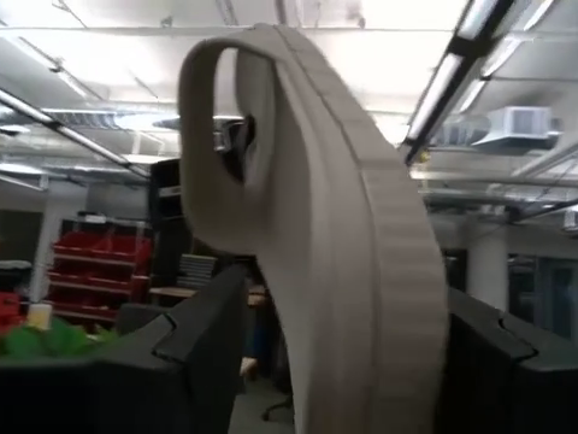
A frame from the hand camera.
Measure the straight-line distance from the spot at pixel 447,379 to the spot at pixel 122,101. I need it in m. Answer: Close to 4.649m.
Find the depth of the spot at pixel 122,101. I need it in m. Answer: Looks like 4.161m.
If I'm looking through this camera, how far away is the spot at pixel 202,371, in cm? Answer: Looks like 6.8cm.
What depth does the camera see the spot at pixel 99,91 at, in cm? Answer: It's about 399.3cm away.
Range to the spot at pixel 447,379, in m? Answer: I'd say 0.076m.
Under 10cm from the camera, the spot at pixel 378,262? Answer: Yes.
